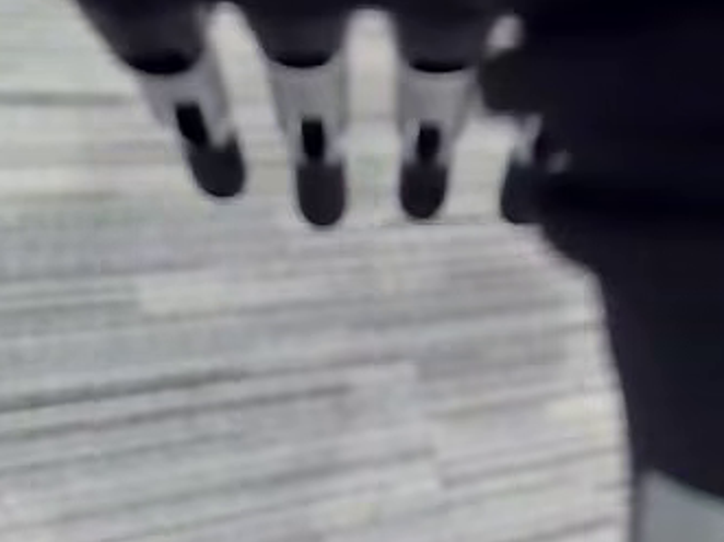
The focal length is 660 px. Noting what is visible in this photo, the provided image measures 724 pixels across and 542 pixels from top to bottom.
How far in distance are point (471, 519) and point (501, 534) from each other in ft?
0.109

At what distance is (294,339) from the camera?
0.608 meters

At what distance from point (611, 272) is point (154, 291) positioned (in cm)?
57.4

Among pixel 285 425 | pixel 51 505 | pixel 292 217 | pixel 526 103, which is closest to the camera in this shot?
pixel 526 103

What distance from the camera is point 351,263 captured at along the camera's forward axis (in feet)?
2.149

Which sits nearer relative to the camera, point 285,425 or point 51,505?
point 51,505

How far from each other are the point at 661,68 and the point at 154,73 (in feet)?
0.373

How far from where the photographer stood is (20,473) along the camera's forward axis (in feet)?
1.656

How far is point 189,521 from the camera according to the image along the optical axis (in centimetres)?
52.1

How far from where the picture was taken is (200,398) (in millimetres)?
564

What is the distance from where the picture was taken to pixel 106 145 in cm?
63.5

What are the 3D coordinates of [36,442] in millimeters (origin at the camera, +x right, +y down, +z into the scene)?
(-255, 136, 517)

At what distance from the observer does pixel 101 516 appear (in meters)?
0.507

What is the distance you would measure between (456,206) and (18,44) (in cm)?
44.4

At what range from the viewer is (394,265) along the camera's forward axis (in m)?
0.667

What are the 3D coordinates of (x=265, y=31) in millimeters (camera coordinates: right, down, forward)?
(-16, -39, 114)

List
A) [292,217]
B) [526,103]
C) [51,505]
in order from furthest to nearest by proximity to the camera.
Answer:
1. [292,217]
2. [51,505]
3. [526,103]

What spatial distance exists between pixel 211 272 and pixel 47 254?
13.5 centimetres

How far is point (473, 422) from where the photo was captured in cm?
62.2

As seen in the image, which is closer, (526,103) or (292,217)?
(526,103)

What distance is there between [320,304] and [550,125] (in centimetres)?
57.4

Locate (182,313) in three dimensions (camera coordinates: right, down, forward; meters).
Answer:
(-0.159, 0.039, 0.590)

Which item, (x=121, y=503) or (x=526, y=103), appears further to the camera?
(x=121, y=503)
